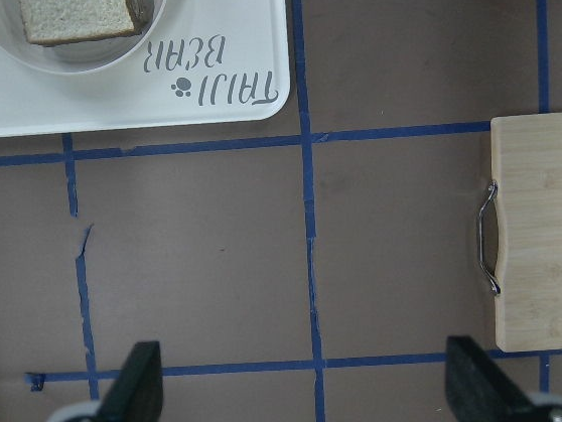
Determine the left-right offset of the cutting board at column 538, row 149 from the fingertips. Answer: right 252mm
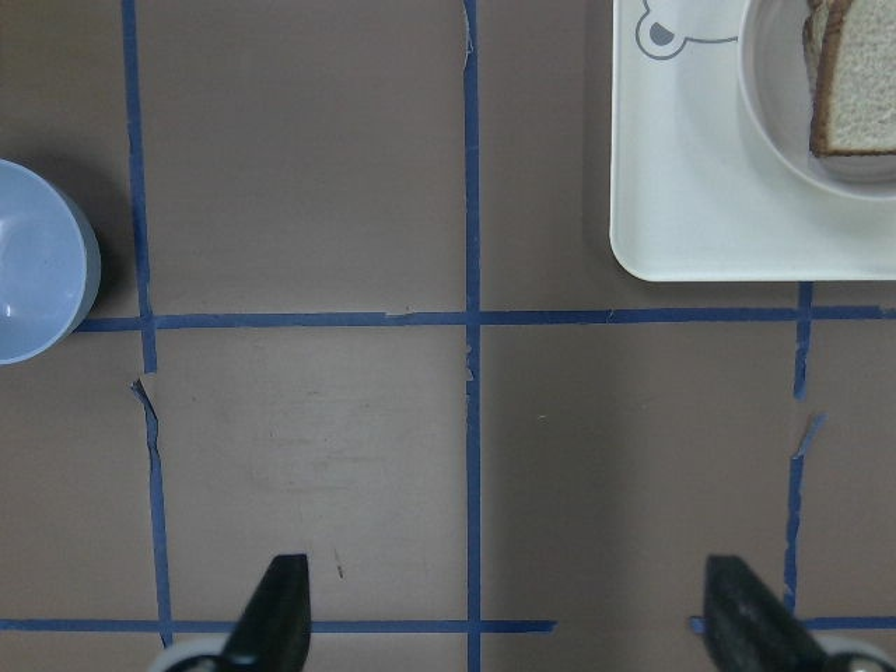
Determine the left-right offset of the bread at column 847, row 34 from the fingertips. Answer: right 238mm
